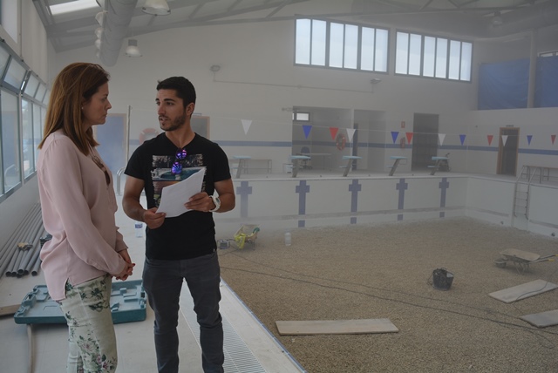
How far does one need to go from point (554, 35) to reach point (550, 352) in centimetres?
1420

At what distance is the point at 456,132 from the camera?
11.0 m

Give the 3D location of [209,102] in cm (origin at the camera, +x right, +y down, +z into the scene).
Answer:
(-194, -235, 1224)

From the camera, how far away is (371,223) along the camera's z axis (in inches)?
349

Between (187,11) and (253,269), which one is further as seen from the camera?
(187,11)

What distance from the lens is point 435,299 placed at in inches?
187

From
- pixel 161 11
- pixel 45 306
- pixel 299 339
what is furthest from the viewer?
pixel 161 11

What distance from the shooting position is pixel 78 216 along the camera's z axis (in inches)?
49.9

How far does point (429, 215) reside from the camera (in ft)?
31.2

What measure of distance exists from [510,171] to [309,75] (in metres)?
6.33

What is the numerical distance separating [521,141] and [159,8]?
359 inches

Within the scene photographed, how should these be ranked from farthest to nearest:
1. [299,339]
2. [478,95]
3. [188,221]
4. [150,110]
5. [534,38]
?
[478,95]
[534,38]
[150,110]
[299,339]
[188,221]

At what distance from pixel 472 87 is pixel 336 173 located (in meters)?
9.44

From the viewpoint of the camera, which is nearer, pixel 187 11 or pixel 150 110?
pixel 150 110

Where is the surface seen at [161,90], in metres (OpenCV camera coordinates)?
(-0.47, -0.39, 1.76)

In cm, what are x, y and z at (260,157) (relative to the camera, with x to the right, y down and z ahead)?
(-42, -65, 975)

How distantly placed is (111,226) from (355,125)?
522 inches

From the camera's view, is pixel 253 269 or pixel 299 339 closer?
pixel 299 339

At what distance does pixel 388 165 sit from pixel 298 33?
565 cm

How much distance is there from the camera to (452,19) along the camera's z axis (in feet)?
43.0

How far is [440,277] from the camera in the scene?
5.05m

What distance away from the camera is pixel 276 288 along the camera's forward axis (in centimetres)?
504

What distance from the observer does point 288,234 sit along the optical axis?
7113mm
